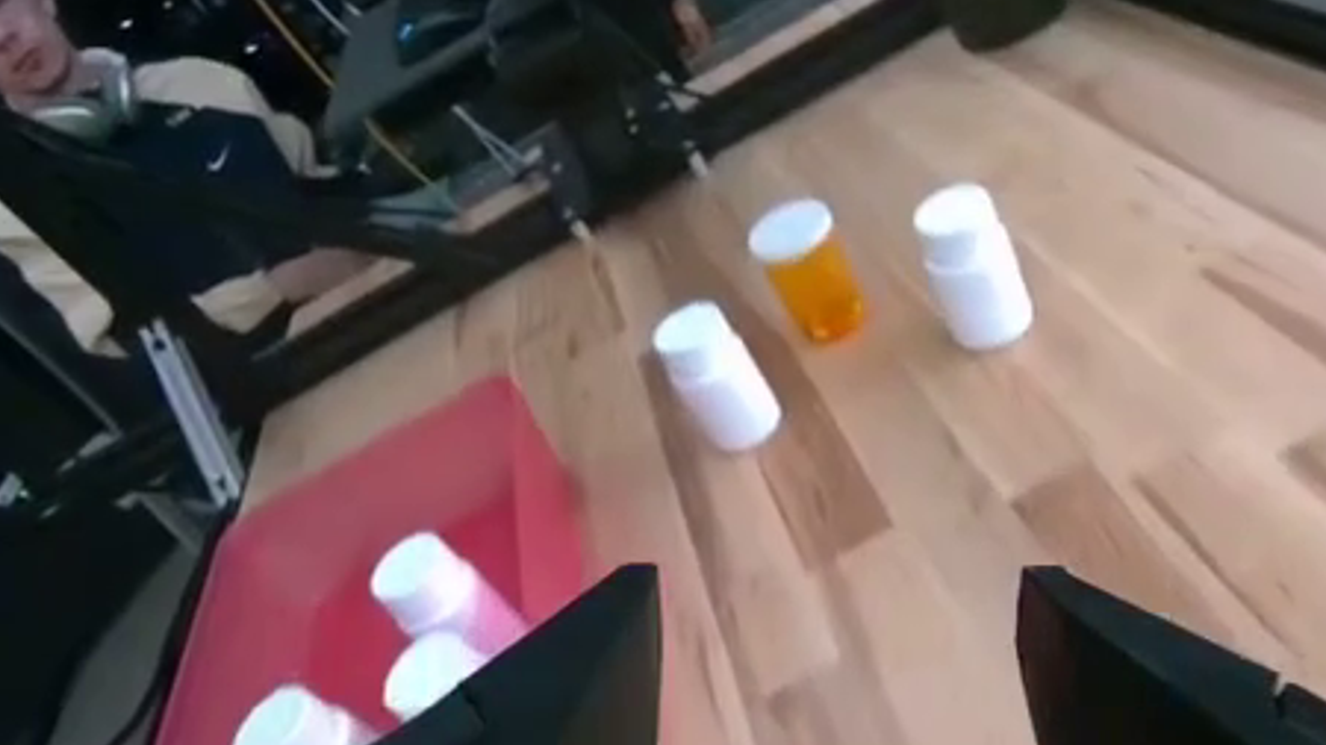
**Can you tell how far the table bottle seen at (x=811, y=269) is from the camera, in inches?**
19.3 inches

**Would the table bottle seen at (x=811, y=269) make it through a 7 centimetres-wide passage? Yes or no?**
yes

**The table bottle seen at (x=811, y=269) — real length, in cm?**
7.8 centimetres

